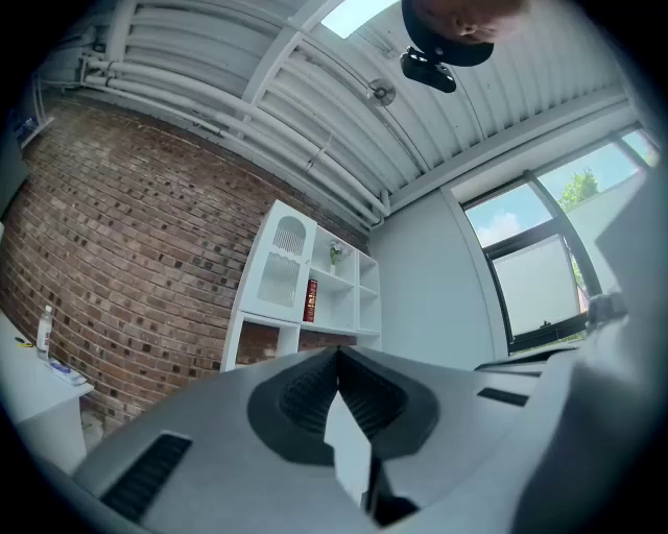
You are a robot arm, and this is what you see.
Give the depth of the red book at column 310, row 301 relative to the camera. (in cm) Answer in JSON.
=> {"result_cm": 88.9}
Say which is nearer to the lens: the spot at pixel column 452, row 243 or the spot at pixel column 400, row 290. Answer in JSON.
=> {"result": "spot at pixel column 452, row 243"}
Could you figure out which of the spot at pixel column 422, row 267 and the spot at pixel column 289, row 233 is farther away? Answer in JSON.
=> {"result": "spot at pixel column 422, row 267"}
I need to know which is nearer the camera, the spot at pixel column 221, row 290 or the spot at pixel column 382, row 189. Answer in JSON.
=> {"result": "spot at pixel column 221, row 290"}
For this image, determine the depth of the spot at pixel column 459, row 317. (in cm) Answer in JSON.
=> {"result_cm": 96.8}
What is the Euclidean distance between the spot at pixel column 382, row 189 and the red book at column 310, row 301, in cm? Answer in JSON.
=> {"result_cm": 164.9}
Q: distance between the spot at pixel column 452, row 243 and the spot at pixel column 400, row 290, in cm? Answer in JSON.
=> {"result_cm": 64.6}
